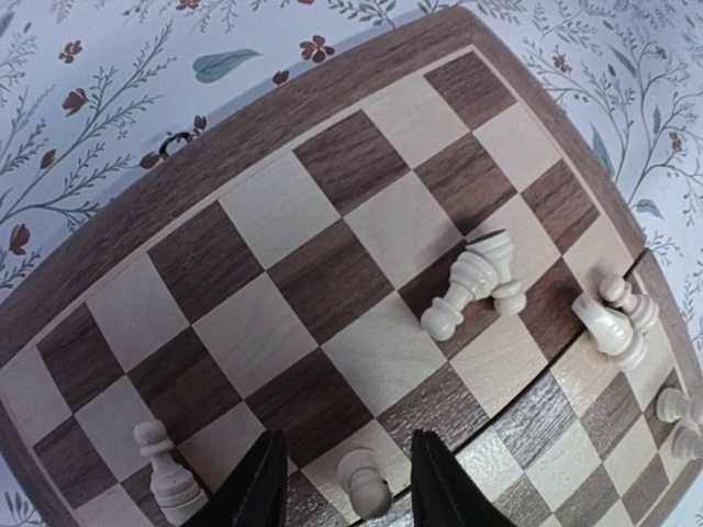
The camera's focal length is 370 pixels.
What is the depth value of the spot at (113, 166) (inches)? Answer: 5.6 inches.
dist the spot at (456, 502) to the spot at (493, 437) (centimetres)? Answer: 6.5 centimetres.
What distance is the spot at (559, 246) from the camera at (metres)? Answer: 0.129 metres.
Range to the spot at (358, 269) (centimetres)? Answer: 12.1 centimetres.
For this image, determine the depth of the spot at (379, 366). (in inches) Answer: 4.6 inches.
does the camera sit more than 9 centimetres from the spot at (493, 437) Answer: Yep.
